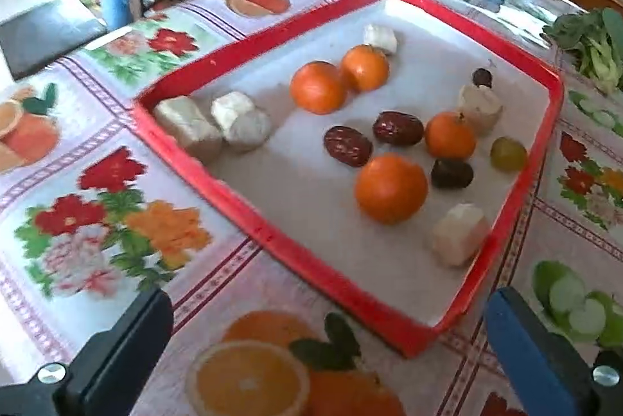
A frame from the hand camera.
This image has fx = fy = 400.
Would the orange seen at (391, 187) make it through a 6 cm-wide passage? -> yes
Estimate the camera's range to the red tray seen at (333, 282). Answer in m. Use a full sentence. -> The red tray seen at (333, 282) sits 0.157 m from the camera.
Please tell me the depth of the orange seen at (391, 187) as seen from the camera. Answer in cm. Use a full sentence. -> From the lens, the orange seen at (391, 187) is about 19.0 cm away.
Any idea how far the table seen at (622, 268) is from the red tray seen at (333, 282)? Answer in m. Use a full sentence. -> The 3D distance between the table seen at (622, 268) and the red tray seen at (333, 282) comes to 0.213 m.
